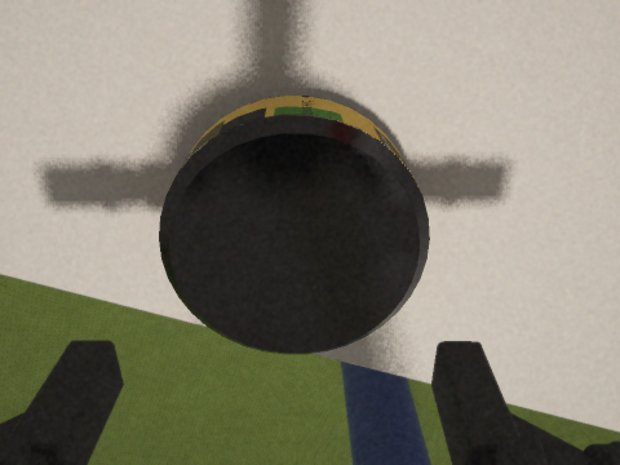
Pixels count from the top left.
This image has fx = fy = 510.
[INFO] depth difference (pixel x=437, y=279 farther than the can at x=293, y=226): 5 cm
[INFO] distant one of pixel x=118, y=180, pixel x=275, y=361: pixel x=275, y=361
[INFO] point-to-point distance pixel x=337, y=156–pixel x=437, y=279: 8 cm
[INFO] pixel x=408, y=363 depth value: 22 cm
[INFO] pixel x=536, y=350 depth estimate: 22 cm
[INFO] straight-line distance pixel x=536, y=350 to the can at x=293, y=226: 14 cm
